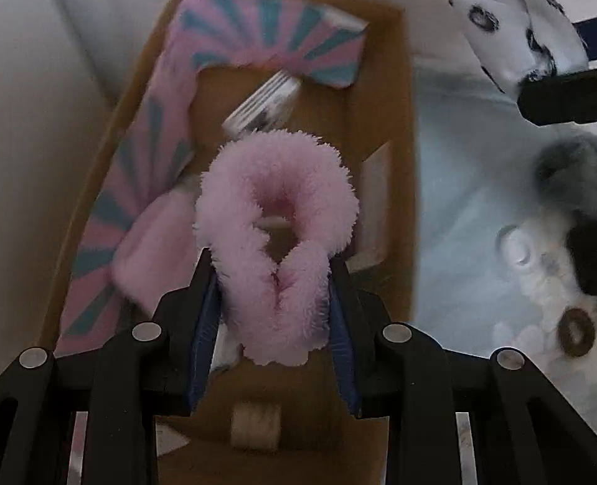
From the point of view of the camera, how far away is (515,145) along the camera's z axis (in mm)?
286

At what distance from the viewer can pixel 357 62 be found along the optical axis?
0.250 m

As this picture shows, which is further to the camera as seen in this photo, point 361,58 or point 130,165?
point 361,58

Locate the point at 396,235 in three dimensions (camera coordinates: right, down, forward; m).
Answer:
(0.046, -0.003, 0.176)

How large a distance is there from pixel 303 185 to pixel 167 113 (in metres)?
0.127

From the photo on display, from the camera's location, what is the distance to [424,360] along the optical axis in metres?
0.076

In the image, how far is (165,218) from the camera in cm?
20.9

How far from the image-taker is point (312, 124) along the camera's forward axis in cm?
27.1

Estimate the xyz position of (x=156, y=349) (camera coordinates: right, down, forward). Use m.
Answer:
(-0.030, 0.024, 0.077)

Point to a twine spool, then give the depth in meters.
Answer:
[254, 428], 0.204 meters

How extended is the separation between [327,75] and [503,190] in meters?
0.165

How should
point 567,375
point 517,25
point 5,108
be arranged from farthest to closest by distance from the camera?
point 567,375 > point 5,108 > point 517,25

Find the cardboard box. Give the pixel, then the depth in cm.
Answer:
[388,82], 21.2 cm

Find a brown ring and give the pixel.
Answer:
[578,332]

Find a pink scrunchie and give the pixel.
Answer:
[275, 244]

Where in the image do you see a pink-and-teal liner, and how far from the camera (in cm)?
(147, 151), 20.4 cm

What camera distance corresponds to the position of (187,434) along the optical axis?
211 mm

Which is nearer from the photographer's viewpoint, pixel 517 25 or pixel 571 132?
pixel 517 25

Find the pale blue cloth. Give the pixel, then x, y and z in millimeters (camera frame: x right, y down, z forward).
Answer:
[470,182], at (133, -42, 271)

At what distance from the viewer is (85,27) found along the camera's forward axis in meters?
0.213

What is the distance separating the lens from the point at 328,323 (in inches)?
4.53

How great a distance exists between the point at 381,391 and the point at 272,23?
0.784 ft

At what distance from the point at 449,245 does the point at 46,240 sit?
0.932 feet
